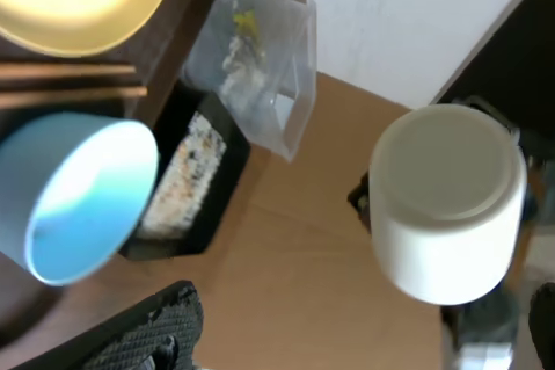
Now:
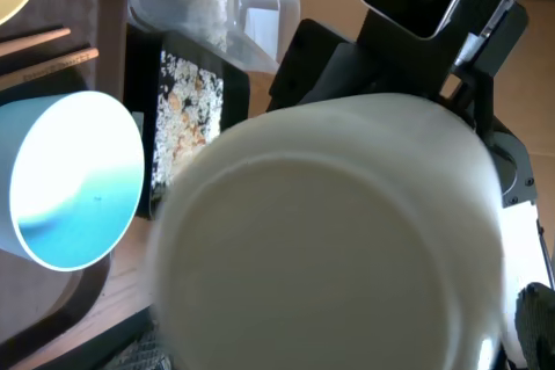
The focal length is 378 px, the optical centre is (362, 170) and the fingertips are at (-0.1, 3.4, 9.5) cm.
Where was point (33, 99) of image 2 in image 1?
[82, 113]
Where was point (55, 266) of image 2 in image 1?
[38, 274]
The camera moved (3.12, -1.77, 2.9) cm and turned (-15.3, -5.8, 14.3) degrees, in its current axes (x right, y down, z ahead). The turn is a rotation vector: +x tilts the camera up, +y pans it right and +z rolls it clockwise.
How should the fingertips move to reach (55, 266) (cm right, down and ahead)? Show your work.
Match in image 1: (38, 274)
Lens distortion: small
With the camera's turn undone = (38, 274) rotated by (15.3, 5.8, -14.3) degrees = (133, 230)
Shift in x = 133 - 55 = 78 px
Pixels from centre = 133 - 362 = -229 px
Depth = (focal length · move right - pixels from centre · move ahead) / shift = (378 · 3.12 - (-229) · 2.9) / 78 = (1179.36 - (-664.1)) / 78 = 1843.46 / 78 = 23.6 cm
Right of the camera ≈ -19.5 cm
Down from the camera ≈ 6.1 cm
Offset = (right, down, depth) - fingertips = (-19.5, 6.1, 23.6) - (-0.1, 3.4, 9.5) = (-19.4, 2.7, 14.1) cm
Is that point where the fingertips would close? no
